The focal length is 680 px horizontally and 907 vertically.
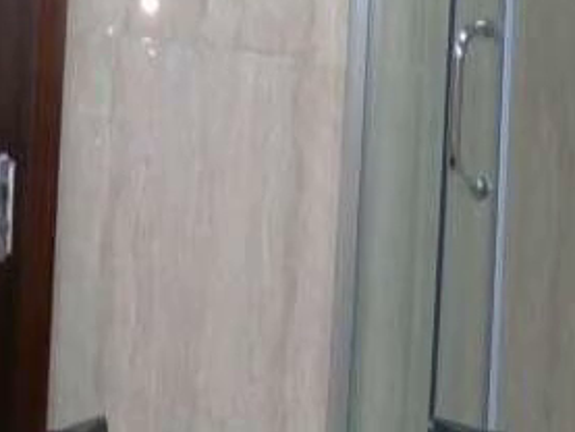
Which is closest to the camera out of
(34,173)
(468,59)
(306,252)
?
(468,59)

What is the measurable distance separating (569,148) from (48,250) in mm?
1029

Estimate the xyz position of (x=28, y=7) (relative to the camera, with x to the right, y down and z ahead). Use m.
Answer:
(-0.505, -0.304, 1.261)

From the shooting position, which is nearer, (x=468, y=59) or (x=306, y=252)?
(x=468, y=59)

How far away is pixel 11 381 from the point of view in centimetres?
125.2

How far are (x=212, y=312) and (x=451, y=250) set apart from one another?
1.663 ft

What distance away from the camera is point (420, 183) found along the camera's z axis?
1.214 meters

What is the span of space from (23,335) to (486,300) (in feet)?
2.540

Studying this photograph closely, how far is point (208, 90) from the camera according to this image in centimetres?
124.0

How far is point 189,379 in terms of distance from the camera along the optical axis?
122.9cm

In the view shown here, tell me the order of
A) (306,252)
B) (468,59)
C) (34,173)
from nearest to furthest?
1. (468,59)
2. (34,173)
3. (306,252)

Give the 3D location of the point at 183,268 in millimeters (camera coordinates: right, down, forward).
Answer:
(-194, 73, 1228)

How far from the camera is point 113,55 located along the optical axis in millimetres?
1202

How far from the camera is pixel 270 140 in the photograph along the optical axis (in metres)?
1.265

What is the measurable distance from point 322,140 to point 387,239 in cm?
18.7

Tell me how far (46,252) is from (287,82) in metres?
0.501

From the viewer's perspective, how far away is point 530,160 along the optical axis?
54.06 inches

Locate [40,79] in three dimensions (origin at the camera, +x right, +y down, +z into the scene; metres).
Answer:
(-0.441, -0.182, 1.158)

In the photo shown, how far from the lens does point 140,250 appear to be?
47.67 inches

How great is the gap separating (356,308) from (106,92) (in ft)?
1.799

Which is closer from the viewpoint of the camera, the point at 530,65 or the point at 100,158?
the point at 100,158

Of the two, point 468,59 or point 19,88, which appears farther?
point 19,88

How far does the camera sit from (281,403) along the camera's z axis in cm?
126.6
